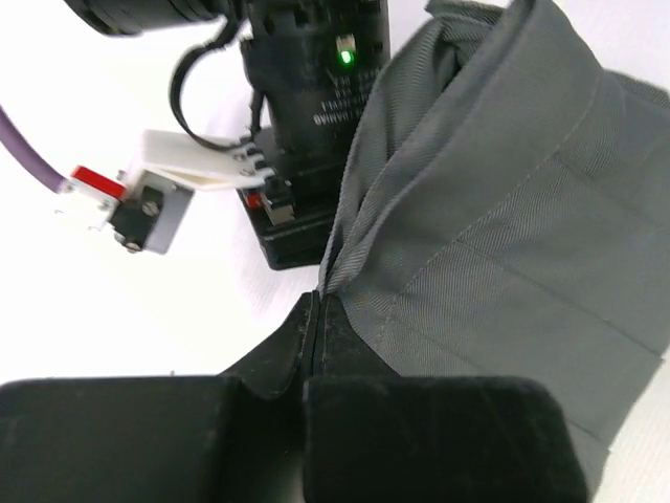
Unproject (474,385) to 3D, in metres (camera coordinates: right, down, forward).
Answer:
(0.011, 0.010, 0.033)

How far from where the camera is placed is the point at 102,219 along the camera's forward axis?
0.566 feet

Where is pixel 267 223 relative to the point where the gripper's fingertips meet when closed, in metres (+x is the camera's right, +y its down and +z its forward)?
(-0.024, -0.030, 0.024)

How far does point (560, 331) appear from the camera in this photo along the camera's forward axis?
0.757 ft

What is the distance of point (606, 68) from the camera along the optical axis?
0.255 m

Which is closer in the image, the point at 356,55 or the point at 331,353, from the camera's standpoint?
the point at 331,353

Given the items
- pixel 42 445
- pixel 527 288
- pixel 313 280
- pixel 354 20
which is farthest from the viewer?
pixel 313 280

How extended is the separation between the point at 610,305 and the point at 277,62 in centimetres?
22.1

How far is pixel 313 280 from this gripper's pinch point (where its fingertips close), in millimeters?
145

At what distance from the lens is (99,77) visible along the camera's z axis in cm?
34.0

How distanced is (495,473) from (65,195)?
0.186 m

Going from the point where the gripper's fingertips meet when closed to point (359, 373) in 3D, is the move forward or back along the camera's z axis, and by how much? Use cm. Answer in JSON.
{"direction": "back", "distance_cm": 7.2}

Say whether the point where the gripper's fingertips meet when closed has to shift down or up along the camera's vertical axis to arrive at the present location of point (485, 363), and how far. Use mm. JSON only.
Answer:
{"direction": "down", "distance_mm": 42}

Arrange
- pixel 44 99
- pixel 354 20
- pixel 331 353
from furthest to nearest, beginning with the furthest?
pixel 44 99 → pixel 354 20 → pixel 331 353

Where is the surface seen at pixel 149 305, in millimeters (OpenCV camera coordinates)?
(-150, 38, 324)

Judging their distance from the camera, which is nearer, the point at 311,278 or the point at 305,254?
the point at 305,254

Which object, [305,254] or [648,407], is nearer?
[305,254]

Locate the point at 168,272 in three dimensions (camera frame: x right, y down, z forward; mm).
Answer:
(-134, 12, 321)

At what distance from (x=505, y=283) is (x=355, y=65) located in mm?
138

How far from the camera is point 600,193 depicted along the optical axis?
224 millimetres

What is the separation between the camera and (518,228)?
0.719 ft

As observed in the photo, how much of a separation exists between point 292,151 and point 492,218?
111 mm

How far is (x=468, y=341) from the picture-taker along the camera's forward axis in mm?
223

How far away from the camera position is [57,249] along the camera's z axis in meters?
0.346

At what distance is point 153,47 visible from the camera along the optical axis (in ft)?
1.077

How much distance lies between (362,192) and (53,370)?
333 mm

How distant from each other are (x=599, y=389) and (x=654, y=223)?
0.100 metres
